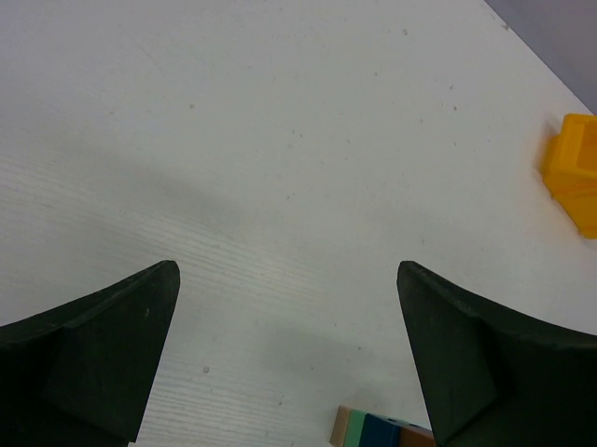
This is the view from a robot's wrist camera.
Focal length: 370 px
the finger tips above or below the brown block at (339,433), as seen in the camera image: Above.
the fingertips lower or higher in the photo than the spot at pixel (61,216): Lower.
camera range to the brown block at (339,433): 11.1 in.
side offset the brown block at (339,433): 1.4 in to the right.
